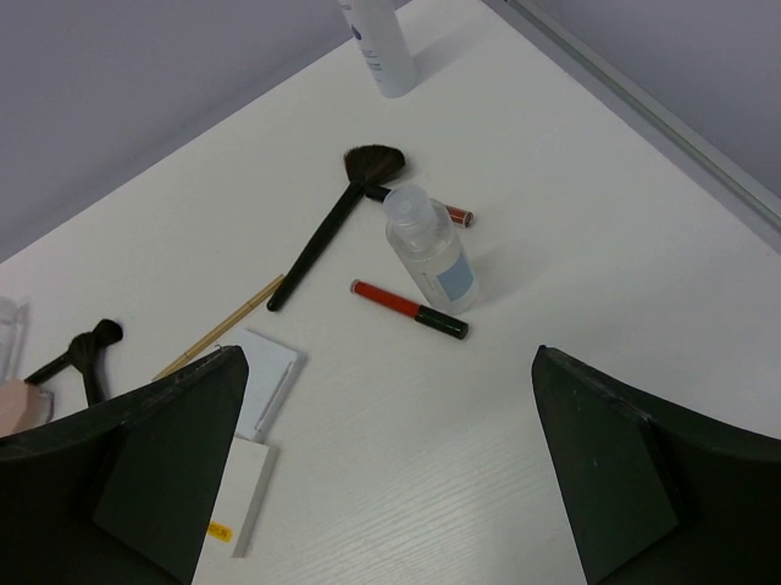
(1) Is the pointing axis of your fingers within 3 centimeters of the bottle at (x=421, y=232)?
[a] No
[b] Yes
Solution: a
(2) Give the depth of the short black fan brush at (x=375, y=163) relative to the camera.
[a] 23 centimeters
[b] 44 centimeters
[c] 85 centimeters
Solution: b
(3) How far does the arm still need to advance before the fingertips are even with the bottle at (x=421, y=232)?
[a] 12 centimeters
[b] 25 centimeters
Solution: a
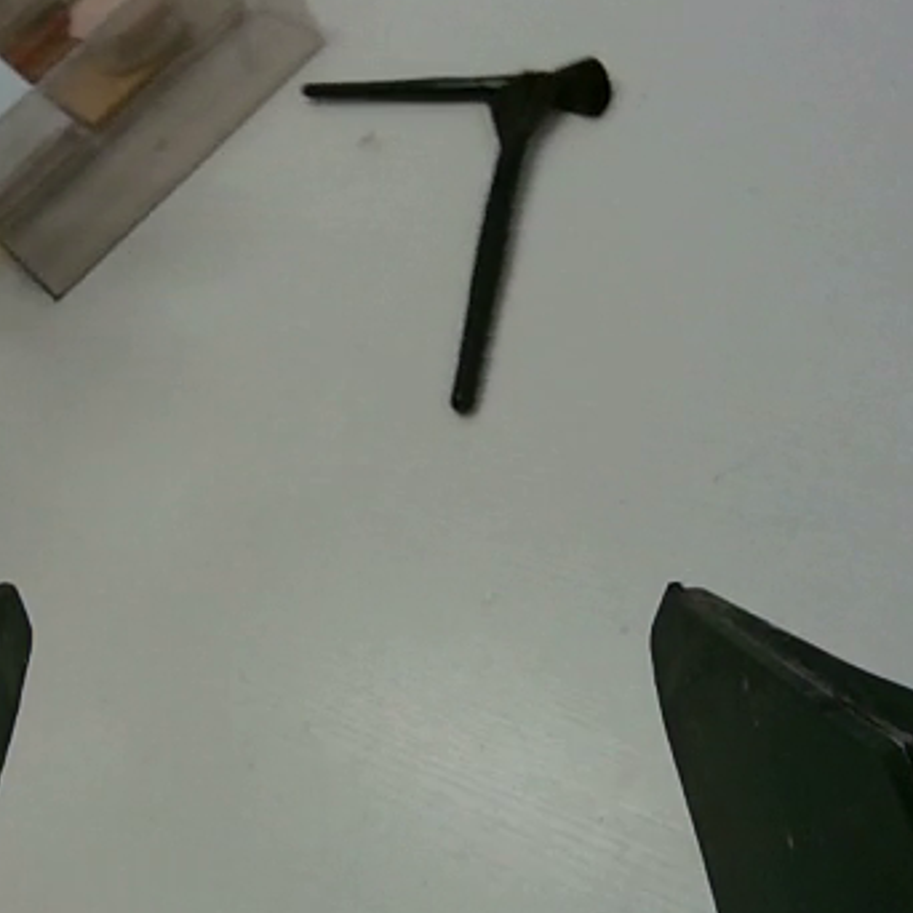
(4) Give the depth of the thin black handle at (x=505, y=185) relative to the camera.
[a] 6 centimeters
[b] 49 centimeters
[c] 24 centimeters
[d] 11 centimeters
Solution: b
